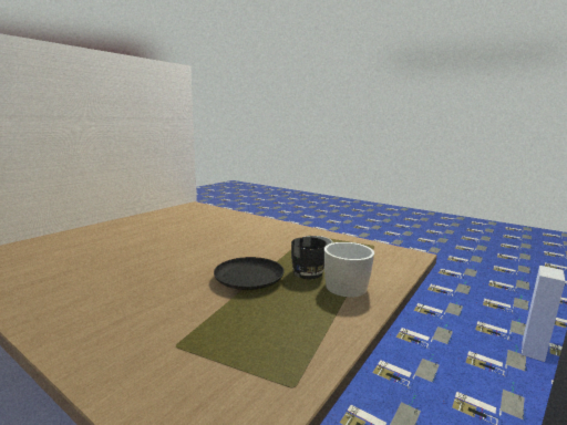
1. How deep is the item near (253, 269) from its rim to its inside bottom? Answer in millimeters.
15 mm
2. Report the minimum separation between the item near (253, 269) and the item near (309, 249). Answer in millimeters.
23 mm
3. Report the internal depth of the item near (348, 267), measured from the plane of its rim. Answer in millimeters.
80 mm
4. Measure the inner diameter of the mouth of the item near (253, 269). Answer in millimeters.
147 mm
